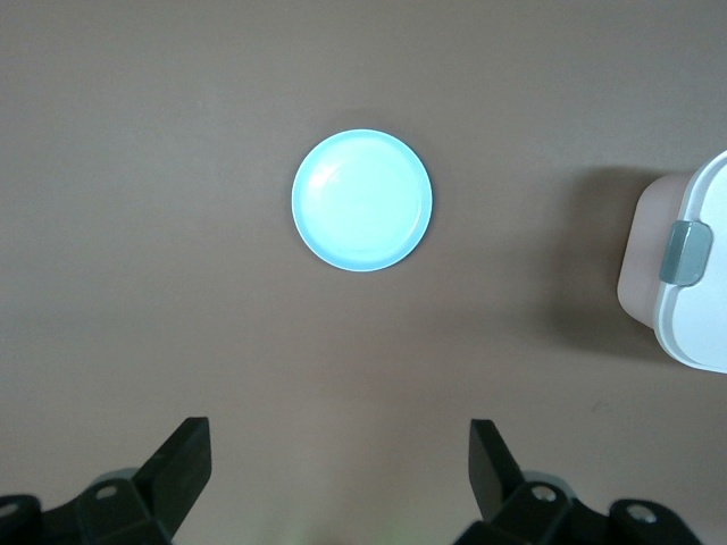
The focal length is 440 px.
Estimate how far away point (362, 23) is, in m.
0.562
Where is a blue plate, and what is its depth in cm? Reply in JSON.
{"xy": [362, 199], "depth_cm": 59.3}
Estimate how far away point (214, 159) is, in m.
0.597
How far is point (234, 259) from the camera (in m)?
0.619
